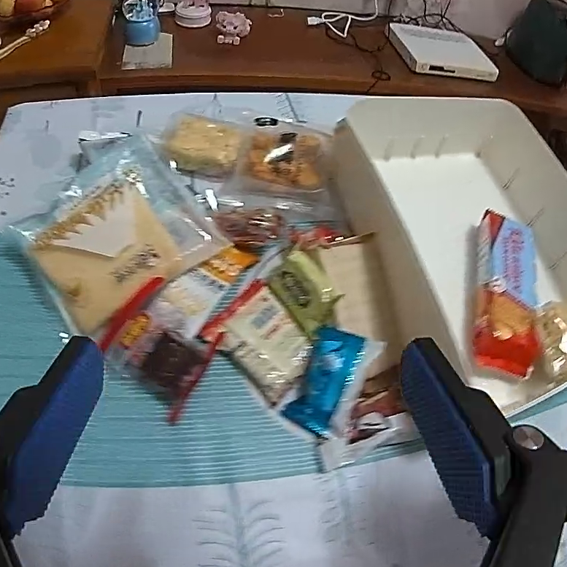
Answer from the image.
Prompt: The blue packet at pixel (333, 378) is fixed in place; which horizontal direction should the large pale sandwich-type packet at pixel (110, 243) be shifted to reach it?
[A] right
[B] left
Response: A

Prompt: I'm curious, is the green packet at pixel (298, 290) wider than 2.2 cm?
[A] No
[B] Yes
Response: B

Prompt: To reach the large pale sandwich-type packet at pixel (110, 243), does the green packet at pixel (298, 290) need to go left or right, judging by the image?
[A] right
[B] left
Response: B

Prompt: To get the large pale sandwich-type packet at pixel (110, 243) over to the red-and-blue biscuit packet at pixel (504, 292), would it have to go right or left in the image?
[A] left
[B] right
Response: B

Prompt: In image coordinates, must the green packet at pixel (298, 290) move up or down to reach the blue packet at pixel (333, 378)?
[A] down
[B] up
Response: A

